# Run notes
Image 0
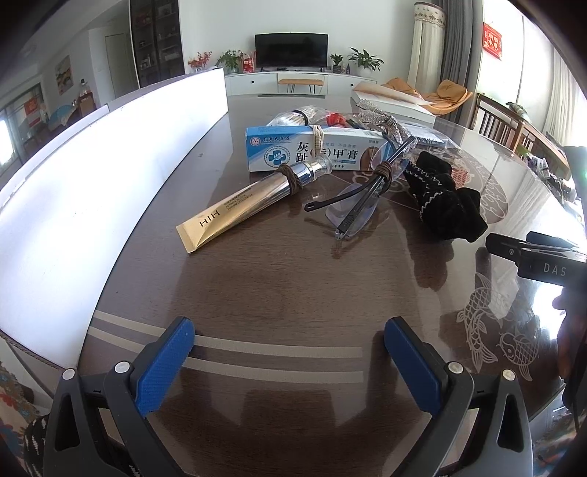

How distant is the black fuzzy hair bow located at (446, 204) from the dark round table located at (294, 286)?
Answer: About 127 millimetres.
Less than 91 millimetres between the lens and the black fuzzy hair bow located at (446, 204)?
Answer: No
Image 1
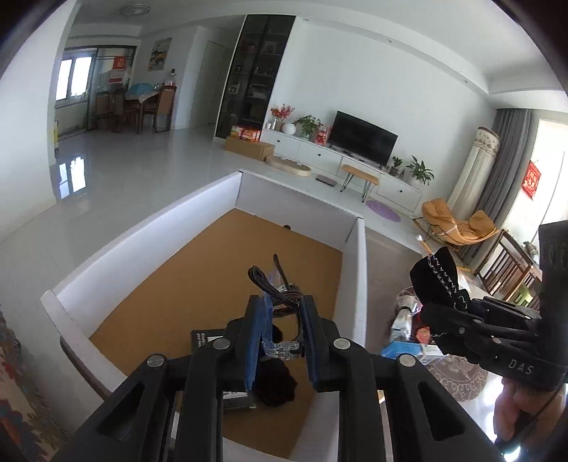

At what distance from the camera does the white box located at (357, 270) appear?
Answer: Roughly 310 millimetres.
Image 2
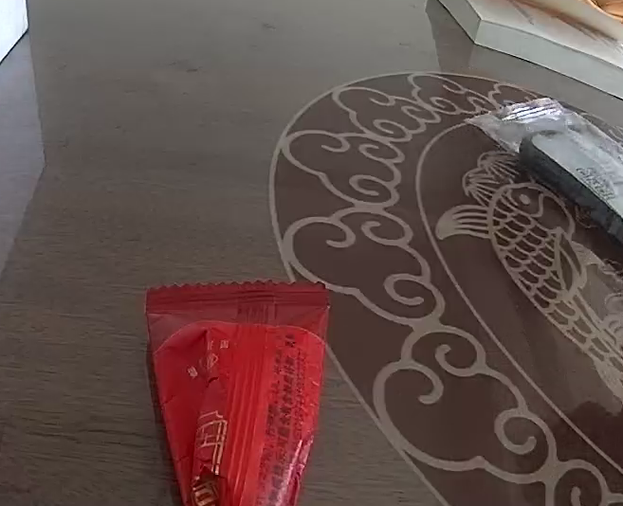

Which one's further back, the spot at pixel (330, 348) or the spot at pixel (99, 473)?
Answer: It's the spot at pixel (330, 348).
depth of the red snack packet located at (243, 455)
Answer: About 100 millimetres.
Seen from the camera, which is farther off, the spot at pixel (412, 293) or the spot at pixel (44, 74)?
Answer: The spot at pixel (44, 74) sits farther back.
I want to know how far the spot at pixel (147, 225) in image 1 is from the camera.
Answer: About 260 millimetres from the camera.
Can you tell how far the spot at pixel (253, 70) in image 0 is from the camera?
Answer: I'd estimate 2109 millimetres.
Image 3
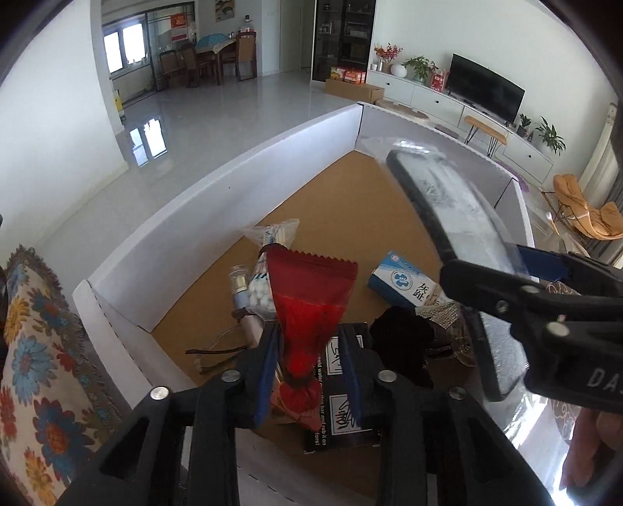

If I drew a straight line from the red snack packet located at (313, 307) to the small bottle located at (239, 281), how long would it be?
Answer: Estimated: 98 millimetres.
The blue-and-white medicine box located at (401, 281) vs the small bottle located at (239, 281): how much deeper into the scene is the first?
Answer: The blue-and-white medicine box located at (401, 281) is 38 millimetres farther back.
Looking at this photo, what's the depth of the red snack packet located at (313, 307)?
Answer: Its depth is about 102 millimetres.
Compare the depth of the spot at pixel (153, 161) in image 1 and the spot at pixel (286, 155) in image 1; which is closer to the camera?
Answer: The spot at pixel (153, 161) in image 1 is nearer.
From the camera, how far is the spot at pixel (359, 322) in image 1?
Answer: Around 225 millimetres.
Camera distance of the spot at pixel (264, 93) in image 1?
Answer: It's about 2657 millimetres away.
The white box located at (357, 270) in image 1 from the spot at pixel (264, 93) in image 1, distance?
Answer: Roughly 3305 millimetres.
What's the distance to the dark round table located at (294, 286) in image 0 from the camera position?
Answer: Around 134 millimetres.
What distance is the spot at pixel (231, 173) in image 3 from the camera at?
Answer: Depth: 197 millimetres.
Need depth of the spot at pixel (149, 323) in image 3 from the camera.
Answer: Roughly 192 millimetres.
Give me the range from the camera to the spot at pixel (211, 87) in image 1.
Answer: Somewhere near 3623 millimetres.
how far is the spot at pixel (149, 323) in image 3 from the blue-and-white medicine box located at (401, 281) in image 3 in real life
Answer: 248 millimetres
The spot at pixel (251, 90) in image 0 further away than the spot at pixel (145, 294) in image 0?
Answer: Yes
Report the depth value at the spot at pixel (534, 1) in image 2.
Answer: It's roughly 458 millimetres from the lens.
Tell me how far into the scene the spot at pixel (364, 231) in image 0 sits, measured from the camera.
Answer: Somewhere near 164 millimetres.
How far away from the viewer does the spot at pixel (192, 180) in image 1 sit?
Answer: Around 1967 millimetres.
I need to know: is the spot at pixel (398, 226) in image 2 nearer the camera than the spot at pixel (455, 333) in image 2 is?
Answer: No
